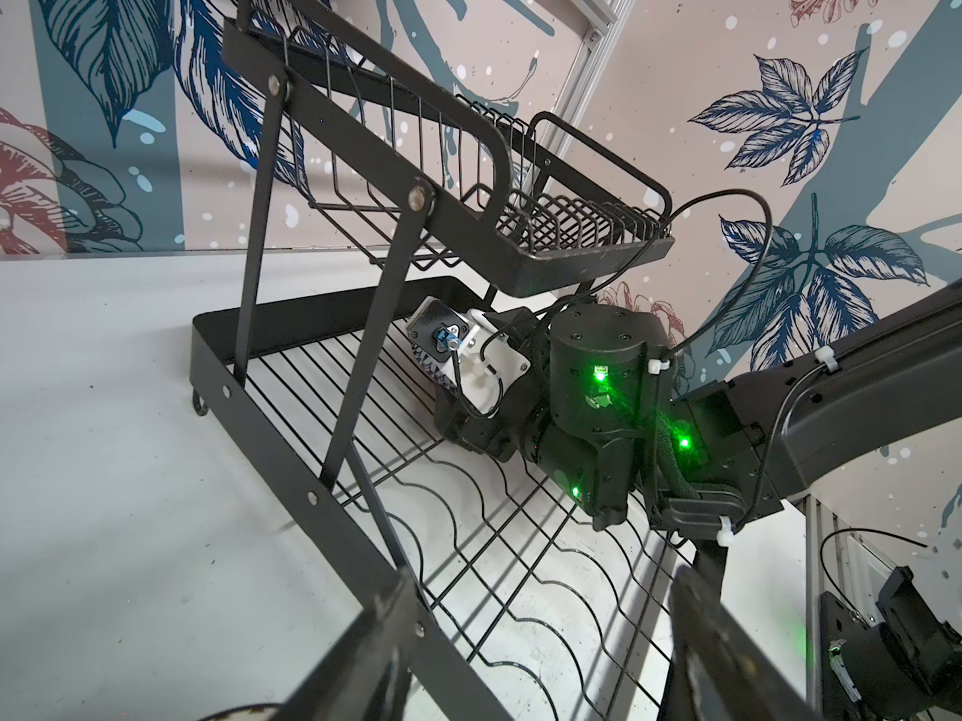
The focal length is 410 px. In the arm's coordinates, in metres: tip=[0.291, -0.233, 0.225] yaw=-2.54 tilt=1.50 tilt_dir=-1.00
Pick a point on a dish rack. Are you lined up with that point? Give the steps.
Dish rack: at (544, 619)
Where the gripper would land if lowered straight down: below the image
Error right in the image ≈ 0.098 m
Error up in the image ≈ 0.104 m
Image right, in the arm's axes = (cos(yaw), sin(yaw)) = (cos(-2.54), sin(-2.54)) = (-0.824, -0.566)
Image up, in the arm's axes = (-sin(yaw), cos(yaw)) = (0.566, -0.824)
Move = error right · image right + error up · image up = 0.098 · (-0.824, -0.566) + 0.104 · (0.566, -0.824) = (-0.022, -0.141) m
New position = tip + move = (0.291, -0.233) + (-0.022, -0.141) = (0.269, -0.374) m
Distance to move = √((-0.022)² + (-0.141)²) = 0.143 m
Lined up (within 0.02 m)? 0.143 ≥ 0.02, so no
